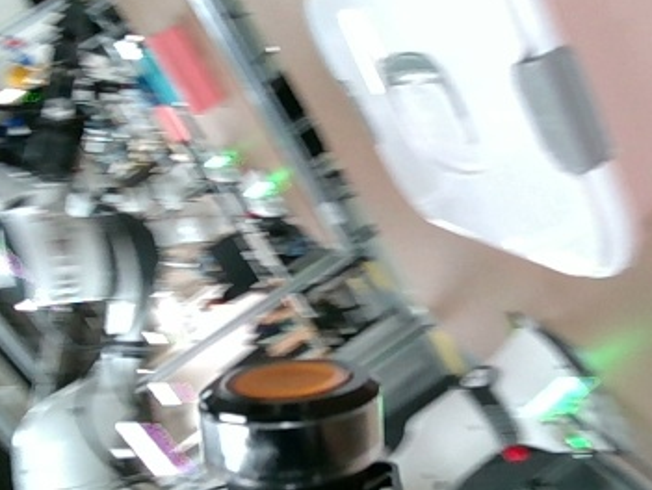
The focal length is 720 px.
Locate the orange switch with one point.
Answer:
(292,481)

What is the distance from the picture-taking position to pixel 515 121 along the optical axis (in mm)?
402

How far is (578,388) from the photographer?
3.214ft

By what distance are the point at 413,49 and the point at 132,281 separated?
0.255m

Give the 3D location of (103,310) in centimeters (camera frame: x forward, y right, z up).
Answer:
(53.3, -16.3, -4.9)

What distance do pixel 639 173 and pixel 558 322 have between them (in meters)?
0.617

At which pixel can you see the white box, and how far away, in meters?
(504, 82), 0.389 meters

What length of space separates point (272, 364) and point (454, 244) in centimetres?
106.1

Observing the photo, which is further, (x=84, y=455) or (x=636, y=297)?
(x=636, y=297)

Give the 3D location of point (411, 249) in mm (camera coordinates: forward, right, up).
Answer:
(1473, 176, -11)

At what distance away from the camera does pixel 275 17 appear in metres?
1.351

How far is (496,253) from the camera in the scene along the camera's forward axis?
1028mm

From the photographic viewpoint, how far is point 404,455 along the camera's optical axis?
96.9cm

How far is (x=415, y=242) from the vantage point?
1412 millimetres

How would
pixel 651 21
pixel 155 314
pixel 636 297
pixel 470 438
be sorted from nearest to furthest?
pixel 651 21
pixel 155 314
pixel 636 297
pixel 470 438

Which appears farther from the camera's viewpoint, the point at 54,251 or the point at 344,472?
the point at 54,251

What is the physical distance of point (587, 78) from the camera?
0.360 meters

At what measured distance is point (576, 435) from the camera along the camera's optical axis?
1.015m

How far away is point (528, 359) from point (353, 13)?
65.0 cm
